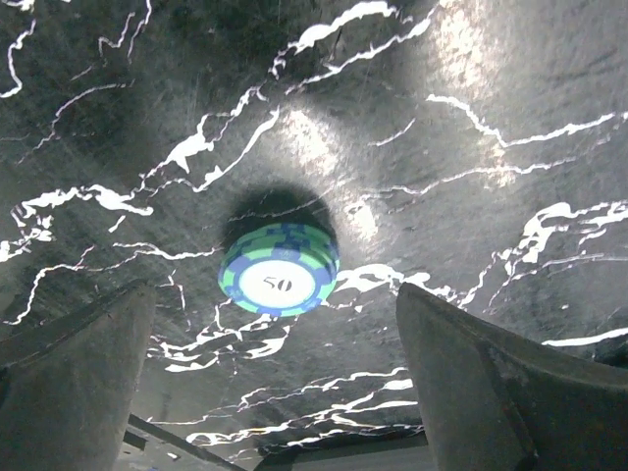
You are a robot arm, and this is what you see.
- What distance separates point <296, 21> from point <350, 308> in cm?
= 13.0
- What depth would a depth sensor at the camera report for point <34, 185> in cm?
= 14.4
- Compared with point <350, 308>, is point <574, 76> closer to the camera? Answer yes or no.
= yes
- Estimate how far from the lens point <579, 42> is. Answer in cm.
= 11.6
